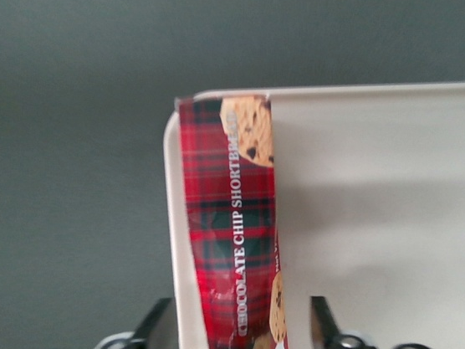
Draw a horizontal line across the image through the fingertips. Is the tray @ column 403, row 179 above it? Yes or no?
Yes.
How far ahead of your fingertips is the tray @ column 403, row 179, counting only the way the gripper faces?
The tray @ column 403, row 179: 49 millimetres.
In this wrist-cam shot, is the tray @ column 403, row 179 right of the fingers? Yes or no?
yes
